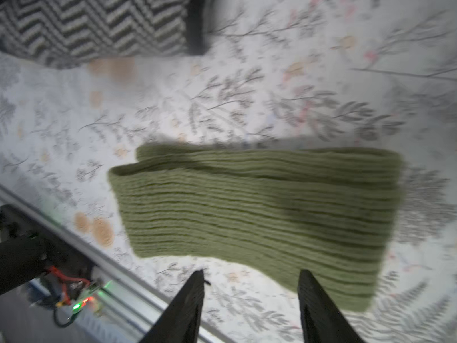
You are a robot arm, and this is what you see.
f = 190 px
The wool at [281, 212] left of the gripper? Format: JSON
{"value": false}
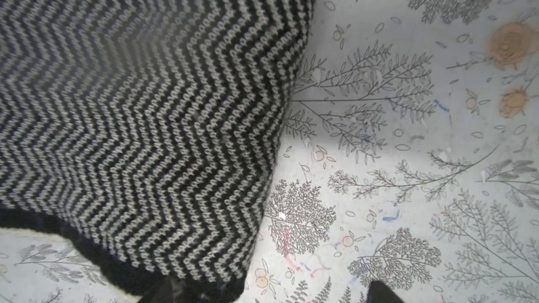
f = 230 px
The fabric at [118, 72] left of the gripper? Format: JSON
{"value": true}
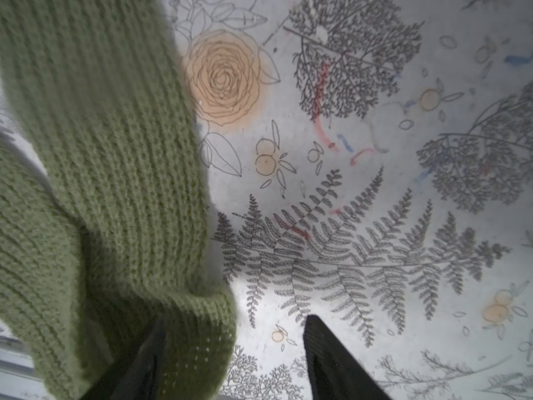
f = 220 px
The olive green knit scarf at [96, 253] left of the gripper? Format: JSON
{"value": true}
